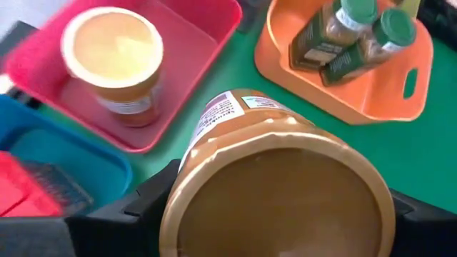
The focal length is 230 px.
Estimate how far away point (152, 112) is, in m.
0.22
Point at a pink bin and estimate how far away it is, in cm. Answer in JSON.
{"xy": [196, 23], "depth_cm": 29.3}
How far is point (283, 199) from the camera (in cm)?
6.4
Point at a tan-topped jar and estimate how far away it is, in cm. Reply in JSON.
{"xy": [111, 39], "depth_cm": 15.1}
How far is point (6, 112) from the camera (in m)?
0.19
